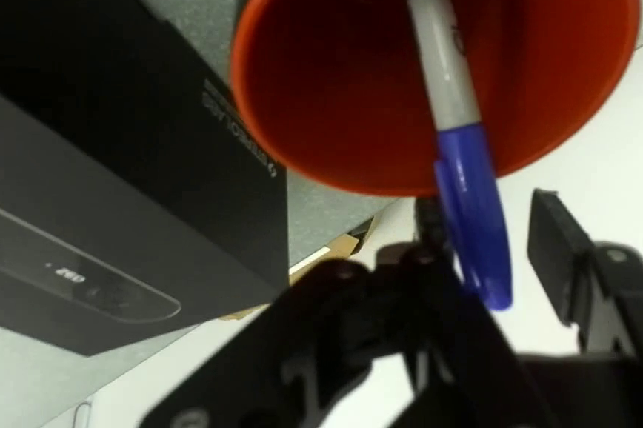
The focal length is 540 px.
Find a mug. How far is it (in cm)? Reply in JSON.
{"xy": [347, 58], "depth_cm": 17.3}
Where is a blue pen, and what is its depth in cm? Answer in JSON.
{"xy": [470, 206], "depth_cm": 13.6}
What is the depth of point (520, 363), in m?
0.085
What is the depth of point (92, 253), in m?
0.175
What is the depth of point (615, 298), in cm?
10.2
